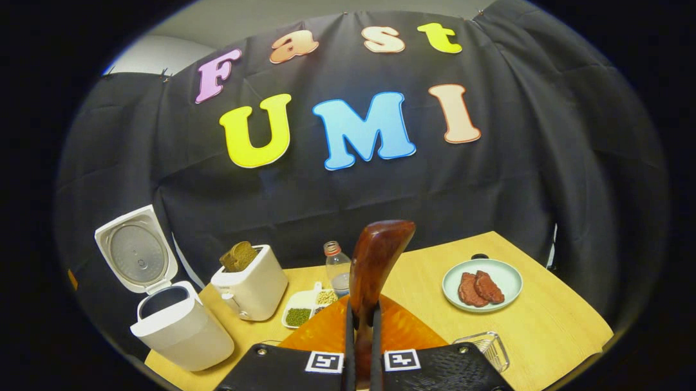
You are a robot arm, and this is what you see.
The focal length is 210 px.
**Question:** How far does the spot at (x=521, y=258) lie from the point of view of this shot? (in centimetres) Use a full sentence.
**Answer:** Looking through the camera, the spot at (x=521, y=258) is about 40.8 centimetres away.

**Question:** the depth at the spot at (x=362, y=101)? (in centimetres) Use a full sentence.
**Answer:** Looking through the camera, the spot at (x=362, y=101) is about 69.9 centimetres away.

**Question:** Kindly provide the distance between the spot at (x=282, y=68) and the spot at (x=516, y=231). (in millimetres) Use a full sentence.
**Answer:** The estimated distance from the spot at (x=516, y=231) to the spot at (x=282, y=68) is 1273 millimetres.

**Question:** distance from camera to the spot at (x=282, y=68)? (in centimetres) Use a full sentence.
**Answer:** The z-distance from the camera to the spot at (x=282, y=68) is 68.7 centimetres.

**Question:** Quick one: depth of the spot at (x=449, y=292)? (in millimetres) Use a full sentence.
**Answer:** The distance from the camera to the spot at (x=449, y=292) is 397 millimetres.

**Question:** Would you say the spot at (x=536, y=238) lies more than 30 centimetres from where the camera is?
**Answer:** Yep.

